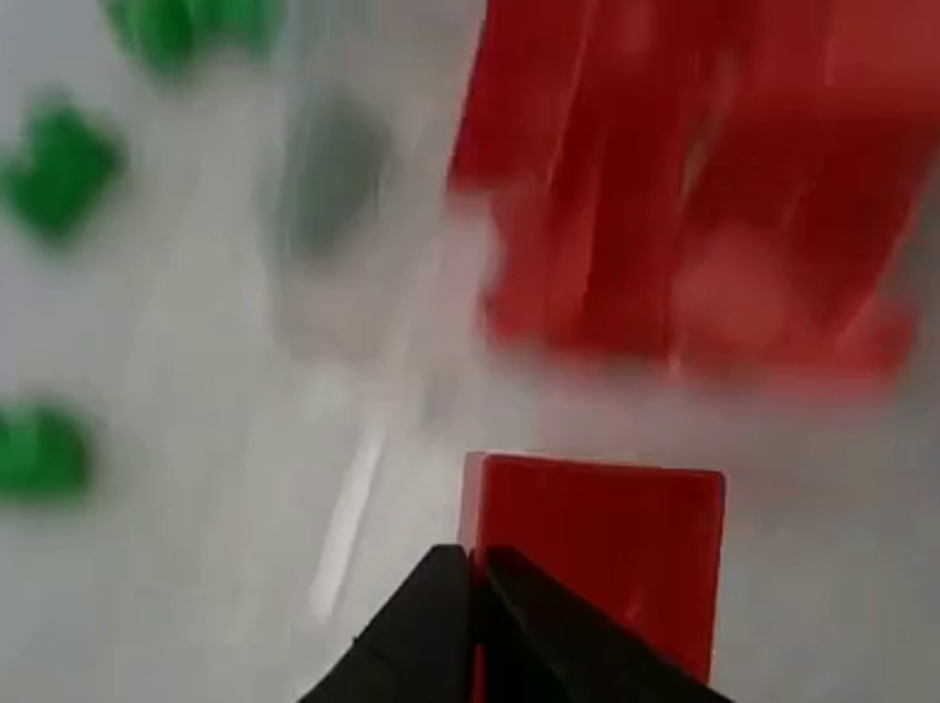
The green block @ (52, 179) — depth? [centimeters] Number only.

36.5

